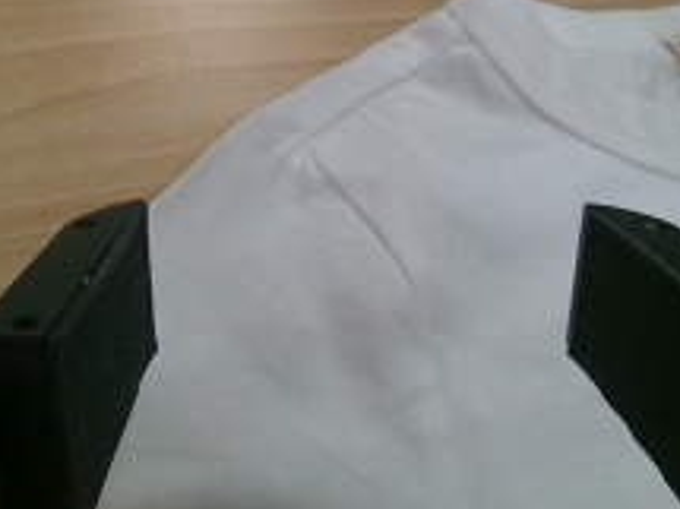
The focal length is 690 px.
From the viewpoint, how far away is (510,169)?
0.589 feet

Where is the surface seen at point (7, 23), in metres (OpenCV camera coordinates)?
(-0.089, -0.062, 0.176)

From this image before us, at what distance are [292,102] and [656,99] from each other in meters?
0.107

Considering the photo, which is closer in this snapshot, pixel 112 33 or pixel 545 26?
pixel 112 33

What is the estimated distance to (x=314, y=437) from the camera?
0.453 feet

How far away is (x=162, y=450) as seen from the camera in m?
0.132

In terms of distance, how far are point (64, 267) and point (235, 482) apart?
69 mm

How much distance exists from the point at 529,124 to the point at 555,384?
0.073m

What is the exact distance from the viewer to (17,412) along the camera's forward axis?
0.066 meters

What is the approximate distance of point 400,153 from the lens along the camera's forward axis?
6.94 inches

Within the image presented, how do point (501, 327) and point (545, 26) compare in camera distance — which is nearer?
point (501, 327)

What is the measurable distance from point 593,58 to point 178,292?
14.1 centimetres

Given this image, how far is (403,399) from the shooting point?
145mm

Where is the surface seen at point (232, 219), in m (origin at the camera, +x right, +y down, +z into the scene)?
(-0.025, -0.008, 0.159)

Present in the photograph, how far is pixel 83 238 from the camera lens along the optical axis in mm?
84

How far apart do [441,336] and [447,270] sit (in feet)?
0.055

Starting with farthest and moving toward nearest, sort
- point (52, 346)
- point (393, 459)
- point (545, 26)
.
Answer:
point (545, 26)
point (393, 459)
point (52, 346)

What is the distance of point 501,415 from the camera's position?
147 mm

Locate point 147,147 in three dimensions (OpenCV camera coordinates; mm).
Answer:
(-47, -26, 164)

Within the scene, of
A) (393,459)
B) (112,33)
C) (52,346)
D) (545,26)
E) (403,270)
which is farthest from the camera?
(545,26)

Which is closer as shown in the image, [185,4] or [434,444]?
[434,444]

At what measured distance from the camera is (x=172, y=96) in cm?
17.3

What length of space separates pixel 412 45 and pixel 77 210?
104 mm
